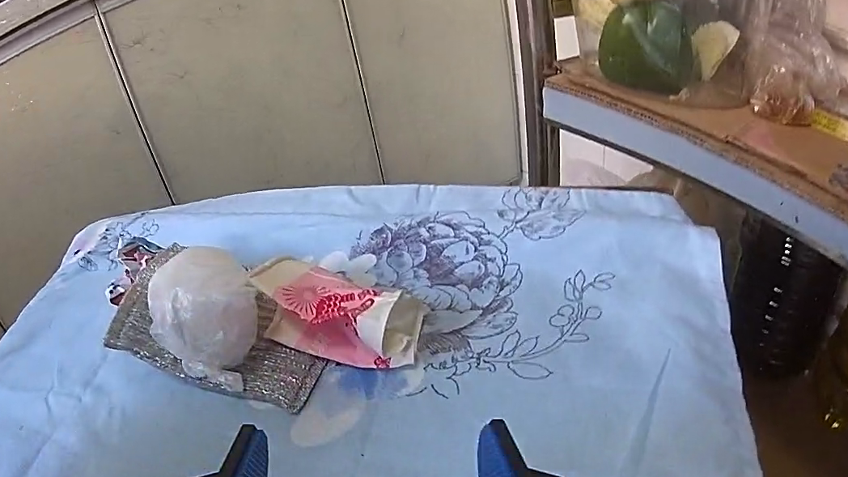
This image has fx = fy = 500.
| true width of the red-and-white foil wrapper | 4 cm |
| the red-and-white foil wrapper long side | 8 cm |
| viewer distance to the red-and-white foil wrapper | 24 cm |
